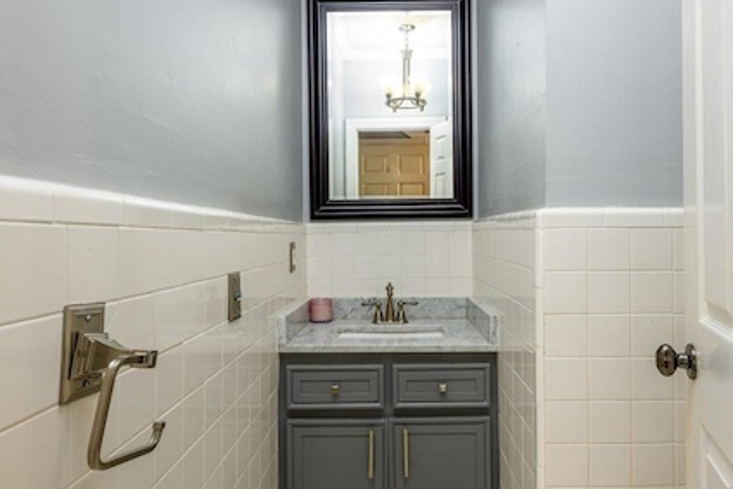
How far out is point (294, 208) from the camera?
2478 mm

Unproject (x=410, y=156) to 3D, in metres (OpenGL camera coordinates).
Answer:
(0.21, 0.42, -2.70)

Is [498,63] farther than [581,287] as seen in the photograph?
Yes

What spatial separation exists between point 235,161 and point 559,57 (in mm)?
882

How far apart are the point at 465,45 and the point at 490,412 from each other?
5.31 ft

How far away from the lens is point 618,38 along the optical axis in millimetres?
1434

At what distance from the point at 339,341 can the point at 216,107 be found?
120 cm

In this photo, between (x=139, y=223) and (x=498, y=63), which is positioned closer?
(x=139, y=223)

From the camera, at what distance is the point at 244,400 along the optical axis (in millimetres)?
1662

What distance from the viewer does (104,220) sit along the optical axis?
2.69 ft

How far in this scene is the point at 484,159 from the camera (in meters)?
2.46

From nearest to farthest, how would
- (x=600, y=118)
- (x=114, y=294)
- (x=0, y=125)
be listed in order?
(x=0, y=125)
(x=114, y=294)
(x=600, y=118)

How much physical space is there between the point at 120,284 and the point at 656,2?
142cm

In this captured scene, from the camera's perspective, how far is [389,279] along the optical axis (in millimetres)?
2731

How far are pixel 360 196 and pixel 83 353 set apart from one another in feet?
6.60

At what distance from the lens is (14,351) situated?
64cm

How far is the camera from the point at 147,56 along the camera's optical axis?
3.21 feet

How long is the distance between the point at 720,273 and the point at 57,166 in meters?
0.96

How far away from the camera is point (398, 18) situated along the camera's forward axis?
2.67m

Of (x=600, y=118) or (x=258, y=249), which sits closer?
(x=600, y=118)

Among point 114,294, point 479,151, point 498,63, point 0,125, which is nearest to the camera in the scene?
point 0,125

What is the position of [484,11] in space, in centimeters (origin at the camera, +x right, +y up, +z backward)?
(51, 100, -240)

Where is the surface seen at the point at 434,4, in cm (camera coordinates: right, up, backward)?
(32, 113, -264)
